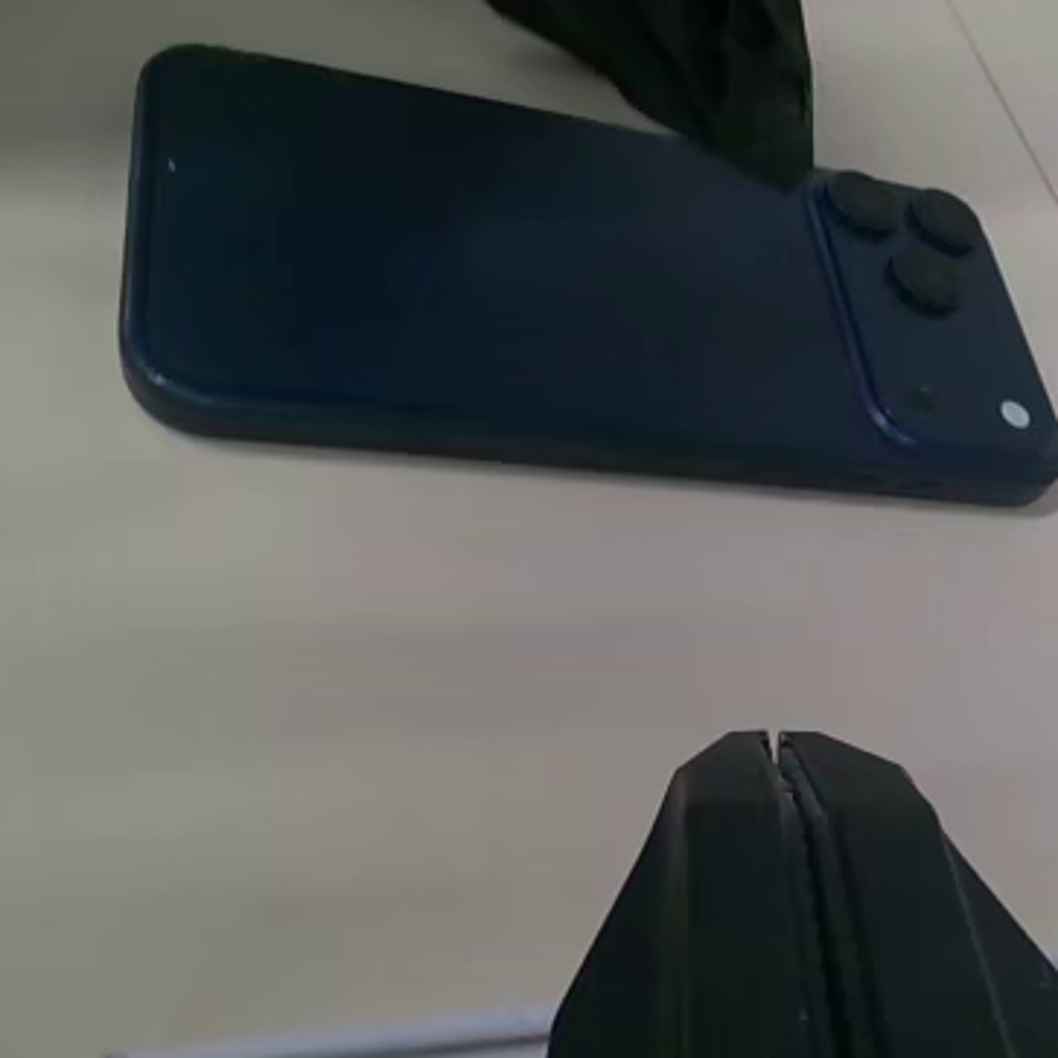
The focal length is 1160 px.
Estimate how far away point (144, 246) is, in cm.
16.9
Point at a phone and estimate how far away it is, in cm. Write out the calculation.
Position in the image: (852, 292)
Edges: (128, 234), (1014, 312)
Size in pixels = √((1014 - 128)² + (312 - 234)²) = 889 px
True size ≈ 15.8 cm
Distance = focal length × true size / size in pixels = 1160 × 15.8 / 889 = 20.6 cm
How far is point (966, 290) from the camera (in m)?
0.226
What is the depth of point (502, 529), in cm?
18.1
